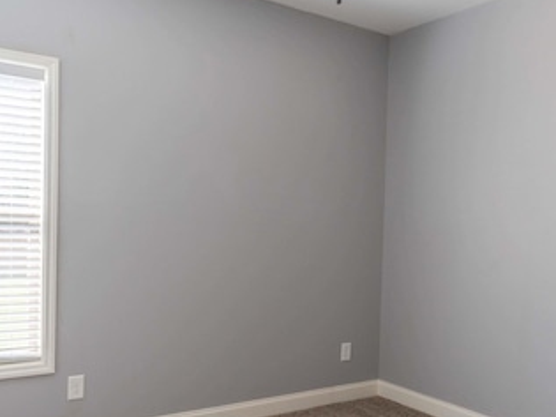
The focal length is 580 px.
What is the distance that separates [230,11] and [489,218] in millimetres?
2025

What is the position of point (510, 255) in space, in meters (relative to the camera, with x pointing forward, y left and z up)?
(3.46, -1.39, -0.28)

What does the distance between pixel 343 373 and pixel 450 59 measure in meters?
2.26

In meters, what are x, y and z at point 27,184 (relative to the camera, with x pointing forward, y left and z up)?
(2.96, 1.26, 0.11)

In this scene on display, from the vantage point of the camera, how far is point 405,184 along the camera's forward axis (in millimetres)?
4178

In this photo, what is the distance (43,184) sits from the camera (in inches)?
117

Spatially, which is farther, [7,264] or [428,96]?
[428,96]

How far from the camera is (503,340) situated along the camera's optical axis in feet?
11.3

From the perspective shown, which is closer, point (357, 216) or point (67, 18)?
point (67, 18)

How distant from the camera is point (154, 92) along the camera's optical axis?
10.9 ft

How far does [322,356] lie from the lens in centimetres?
400

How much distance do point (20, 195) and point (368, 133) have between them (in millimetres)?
2387

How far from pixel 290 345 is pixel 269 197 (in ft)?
3.28

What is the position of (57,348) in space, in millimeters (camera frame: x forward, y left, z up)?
(3009, 1147, -734)

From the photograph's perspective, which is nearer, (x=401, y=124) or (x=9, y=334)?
(x=9, y=334)

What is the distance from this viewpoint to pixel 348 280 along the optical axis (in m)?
4.14

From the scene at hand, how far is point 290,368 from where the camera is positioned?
3857 millimetres

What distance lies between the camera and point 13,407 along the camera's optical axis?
9.48 feet

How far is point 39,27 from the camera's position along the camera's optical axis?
2997mm

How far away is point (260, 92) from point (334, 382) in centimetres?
205

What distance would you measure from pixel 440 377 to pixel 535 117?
68.5 inches
